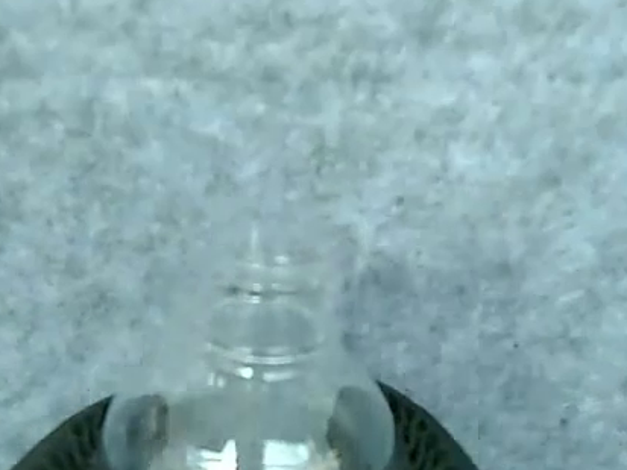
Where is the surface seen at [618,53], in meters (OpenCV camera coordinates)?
(0.048, -0.029, 0.114)

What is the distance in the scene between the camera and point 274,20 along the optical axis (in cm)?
10.9

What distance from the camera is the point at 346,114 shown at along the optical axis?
11.4 cm

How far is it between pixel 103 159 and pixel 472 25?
6.3 centimetres

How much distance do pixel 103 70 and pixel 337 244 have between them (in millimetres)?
48

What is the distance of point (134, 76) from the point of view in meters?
0.111

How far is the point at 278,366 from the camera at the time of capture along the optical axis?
0.118m

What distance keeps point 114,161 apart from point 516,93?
0.067 m

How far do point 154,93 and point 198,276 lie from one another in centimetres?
3.2

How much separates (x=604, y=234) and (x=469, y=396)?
0.125 feet

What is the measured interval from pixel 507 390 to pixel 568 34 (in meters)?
0.064

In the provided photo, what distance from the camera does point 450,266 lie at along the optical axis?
123 mm

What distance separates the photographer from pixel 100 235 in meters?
0.118

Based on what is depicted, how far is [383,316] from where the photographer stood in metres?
0.125

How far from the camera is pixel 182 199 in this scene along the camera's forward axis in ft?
0.382

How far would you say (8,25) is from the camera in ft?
0.353

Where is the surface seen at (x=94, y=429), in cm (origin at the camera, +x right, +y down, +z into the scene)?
(-3.4, 3.1, 10.5)

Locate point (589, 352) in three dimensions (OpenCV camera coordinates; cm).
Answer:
(5.1, 2.2, 13.0)
